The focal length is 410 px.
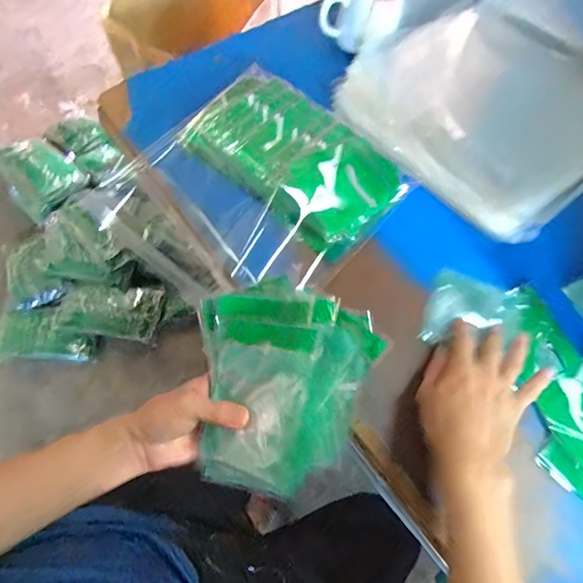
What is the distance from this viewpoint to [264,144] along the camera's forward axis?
1.672 ft

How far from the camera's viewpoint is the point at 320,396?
1.221ft

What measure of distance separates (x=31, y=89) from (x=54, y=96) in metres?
0.07

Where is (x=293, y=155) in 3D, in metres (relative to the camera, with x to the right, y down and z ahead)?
(0.002, -0.168, 0.505)

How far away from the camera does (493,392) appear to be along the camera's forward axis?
383 millimetres

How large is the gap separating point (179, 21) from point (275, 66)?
0.43 metres

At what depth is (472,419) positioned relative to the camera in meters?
0.36

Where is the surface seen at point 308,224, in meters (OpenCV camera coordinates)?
(0.019, -0.075, 0.462)

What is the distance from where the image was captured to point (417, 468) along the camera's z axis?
40.3 cm

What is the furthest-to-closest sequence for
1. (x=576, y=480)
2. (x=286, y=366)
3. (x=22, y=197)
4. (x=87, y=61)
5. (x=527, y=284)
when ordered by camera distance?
(x=87, y=61)
(x=22, y=197)
(x=527, y=284)
(x=576, y=480)
(x=286, y=366)

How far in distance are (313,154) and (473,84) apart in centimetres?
46.8

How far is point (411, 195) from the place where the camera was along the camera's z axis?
0.53 meters

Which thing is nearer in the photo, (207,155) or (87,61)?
(207,155)

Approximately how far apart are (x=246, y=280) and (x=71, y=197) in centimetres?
101.3

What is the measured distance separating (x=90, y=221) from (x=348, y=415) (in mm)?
972

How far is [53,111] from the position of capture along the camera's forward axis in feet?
4.63

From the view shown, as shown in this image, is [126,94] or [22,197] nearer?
[126,94]

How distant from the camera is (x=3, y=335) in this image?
3.702 feet

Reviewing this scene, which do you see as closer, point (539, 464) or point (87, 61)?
point (539, 464)

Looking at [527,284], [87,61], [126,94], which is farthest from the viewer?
[87,61]

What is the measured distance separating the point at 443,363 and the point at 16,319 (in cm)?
116.9

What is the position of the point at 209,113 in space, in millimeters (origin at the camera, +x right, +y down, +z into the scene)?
(-104, -227, 521)

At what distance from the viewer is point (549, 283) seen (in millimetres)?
504
